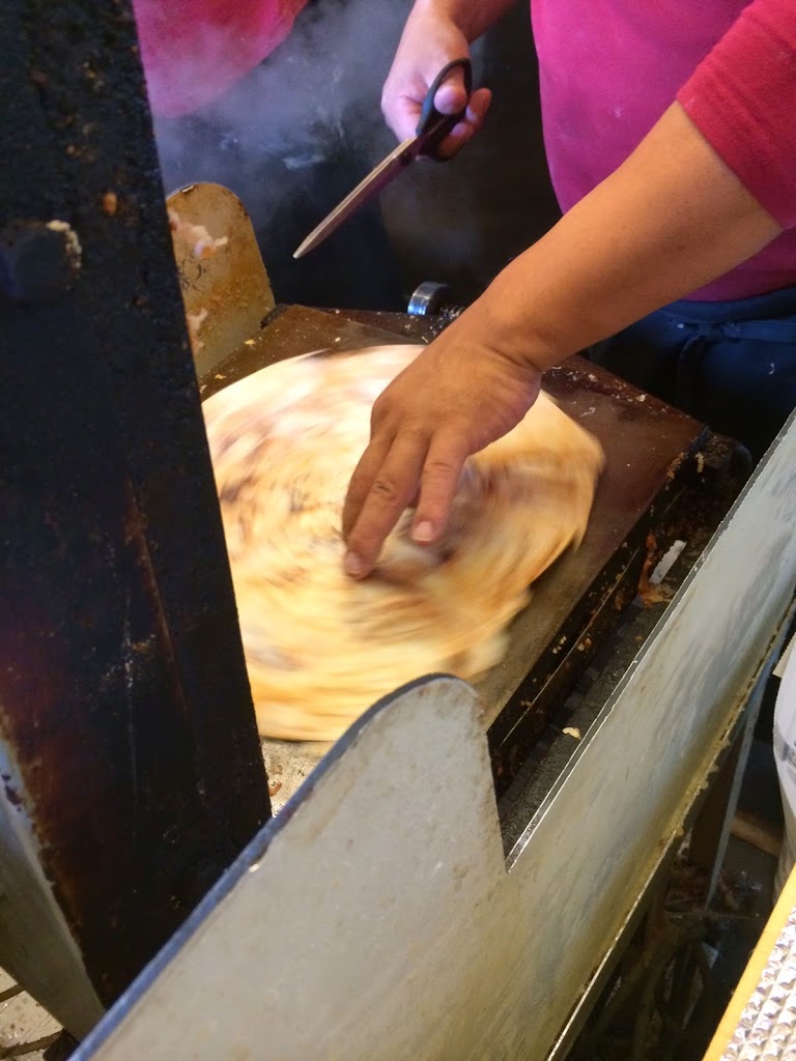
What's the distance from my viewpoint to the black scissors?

Estimated at 0.911m.

